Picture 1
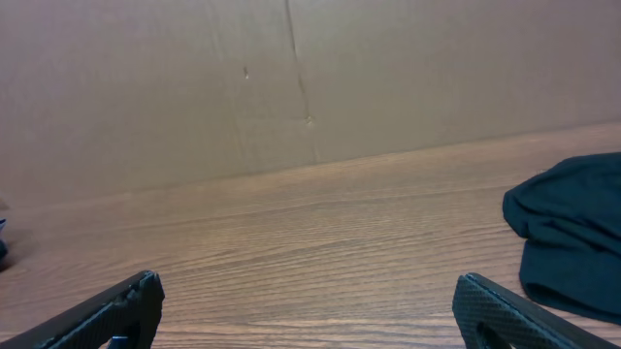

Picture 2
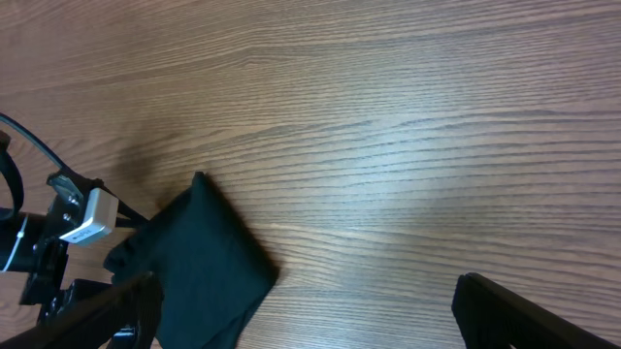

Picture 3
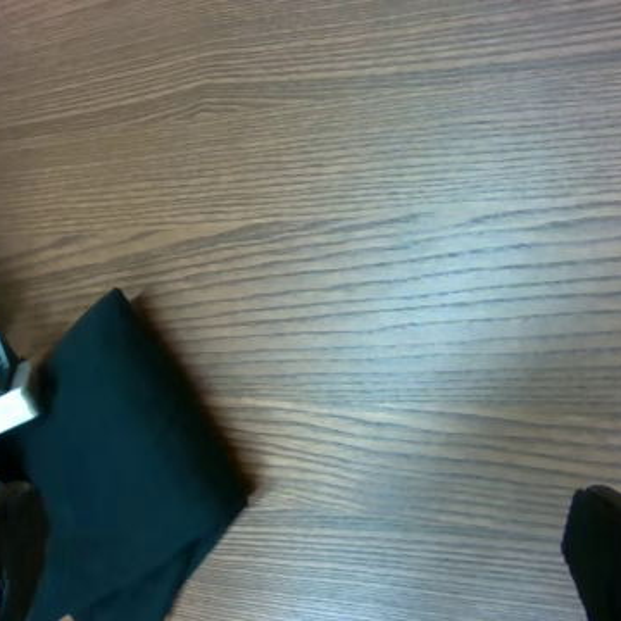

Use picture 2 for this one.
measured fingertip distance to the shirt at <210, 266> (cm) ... 32.2
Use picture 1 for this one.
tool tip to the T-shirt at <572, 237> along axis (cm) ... 19.5
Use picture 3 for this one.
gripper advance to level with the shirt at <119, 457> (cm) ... 22.8
